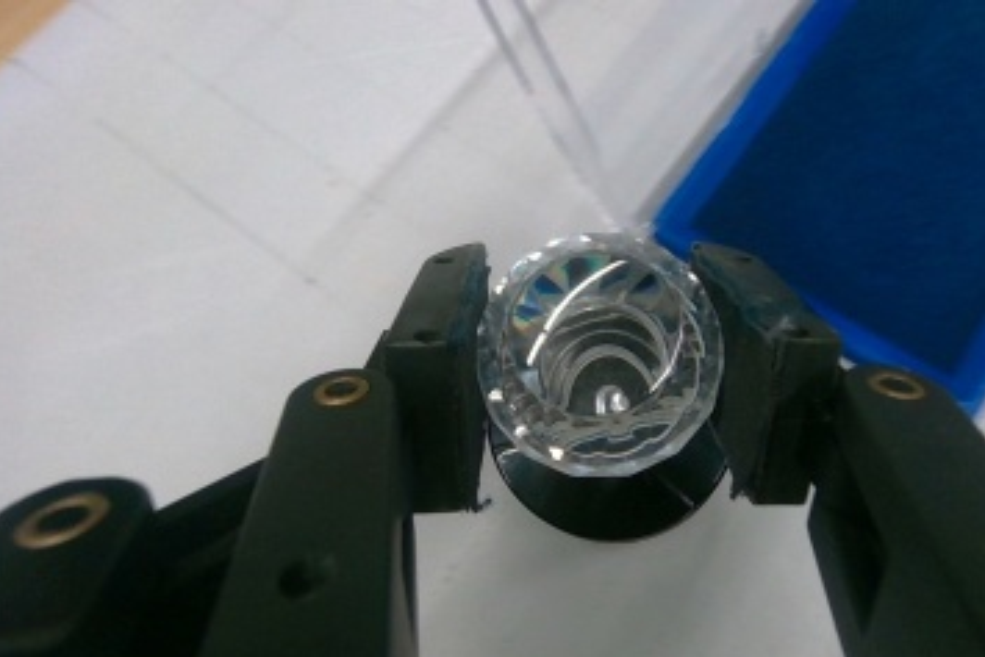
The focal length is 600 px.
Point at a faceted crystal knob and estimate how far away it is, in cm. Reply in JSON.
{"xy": [600, 331], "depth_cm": 9.5}
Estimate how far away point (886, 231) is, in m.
0.140
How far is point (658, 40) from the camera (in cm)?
18.2
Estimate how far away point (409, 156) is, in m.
0.179
